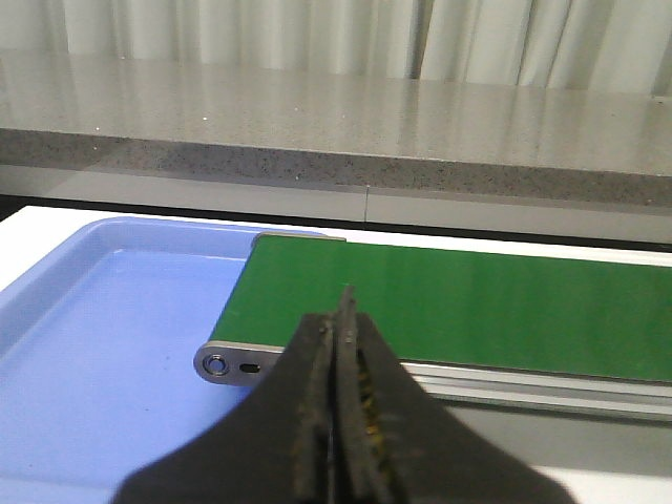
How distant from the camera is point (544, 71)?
44.60 inches

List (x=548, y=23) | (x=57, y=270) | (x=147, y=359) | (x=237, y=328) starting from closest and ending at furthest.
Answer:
(x=237, y=328) < (x=147, y=359) < (x=57, y=270) < (x=548, y=23)

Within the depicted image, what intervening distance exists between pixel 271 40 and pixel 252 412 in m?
1.151

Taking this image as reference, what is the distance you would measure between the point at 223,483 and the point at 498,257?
39.9cm

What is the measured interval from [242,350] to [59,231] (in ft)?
1.222

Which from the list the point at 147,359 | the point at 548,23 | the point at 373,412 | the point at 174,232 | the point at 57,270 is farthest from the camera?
the point at 548,23

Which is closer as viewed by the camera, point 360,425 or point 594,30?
point 360,425

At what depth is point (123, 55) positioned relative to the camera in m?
1.162

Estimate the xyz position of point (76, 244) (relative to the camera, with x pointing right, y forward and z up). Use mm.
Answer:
(-245, 488, -14)

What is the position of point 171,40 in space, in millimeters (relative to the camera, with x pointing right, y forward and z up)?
(-363, 1139, 414)

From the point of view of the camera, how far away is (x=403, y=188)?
1.989ft

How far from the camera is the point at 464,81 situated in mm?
1159

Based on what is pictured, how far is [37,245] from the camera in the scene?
0.539 meters

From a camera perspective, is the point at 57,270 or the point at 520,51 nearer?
the point at 57,270

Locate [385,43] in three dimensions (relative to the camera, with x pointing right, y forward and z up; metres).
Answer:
(0.107, 1.133, 0.406)

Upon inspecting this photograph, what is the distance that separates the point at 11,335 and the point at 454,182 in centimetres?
45.3

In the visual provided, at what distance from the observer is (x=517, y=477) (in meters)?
0.060

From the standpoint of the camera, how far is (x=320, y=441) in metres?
0.078

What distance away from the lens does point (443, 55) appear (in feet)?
3.727

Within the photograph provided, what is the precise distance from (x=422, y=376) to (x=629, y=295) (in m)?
0.190

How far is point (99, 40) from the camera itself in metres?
1.139

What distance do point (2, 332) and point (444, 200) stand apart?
0.455 m

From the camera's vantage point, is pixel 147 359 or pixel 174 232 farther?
pixel 174 232
